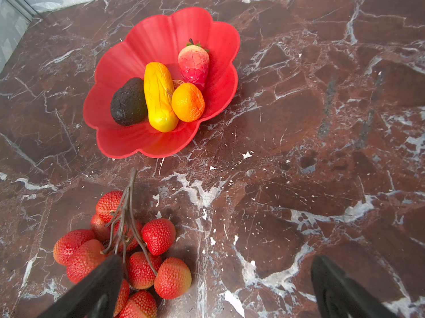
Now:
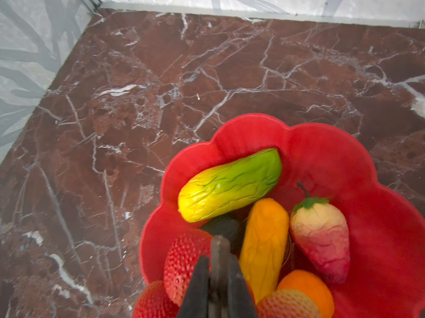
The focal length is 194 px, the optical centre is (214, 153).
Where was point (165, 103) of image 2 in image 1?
[98, 52]
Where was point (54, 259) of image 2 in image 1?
[19, 181]
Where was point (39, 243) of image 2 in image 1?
[4, 178]
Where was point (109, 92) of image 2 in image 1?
[53, 61]
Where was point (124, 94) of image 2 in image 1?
[65, 58]
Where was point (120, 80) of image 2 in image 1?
[60, 51]
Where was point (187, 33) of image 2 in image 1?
[108, 7]
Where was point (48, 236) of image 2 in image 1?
[11, 170]
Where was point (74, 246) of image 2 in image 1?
[36, 165]
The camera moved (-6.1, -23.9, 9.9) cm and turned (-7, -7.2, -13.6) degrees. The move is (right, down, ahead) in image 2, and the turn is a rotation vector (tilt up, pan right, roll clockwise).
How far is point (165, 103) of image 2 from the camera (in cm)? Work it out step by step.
Same point in image 1: (98, 52)
Lens distortion: small, but non-square pixels can throw off triangulation
Depth by eye ≈ 33.2 cm
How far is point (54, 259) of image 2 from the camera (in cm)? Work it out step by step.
Same point in image 1: (19, 181)
Lens distortion: small, but non-square pixels can throw off triangulation
Depth by eye ≈ 30.8 cm
